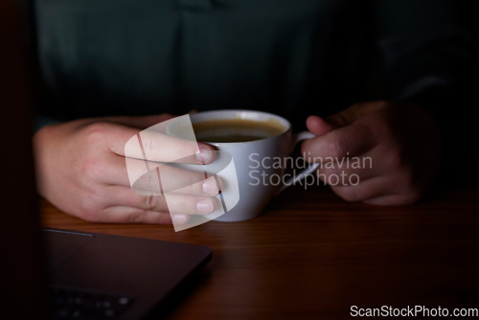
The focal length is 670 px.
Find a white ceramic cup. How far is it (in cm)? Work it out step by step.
Pixel: (249, 166)
Endpoints: (228, 219), (268, 114)
Apparent size = √((268 − 228)² + (219 − 114)²) = 112 px
Physical size ≈ 8.0 cm
Distance from the camera = focal length × physical size / apparent size = 670 × 8.0 / 112 = 47.9 cm
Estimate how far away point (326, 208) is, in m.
0.518
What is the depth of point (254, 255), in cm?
44.7
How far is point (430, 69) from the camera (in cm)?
68.0
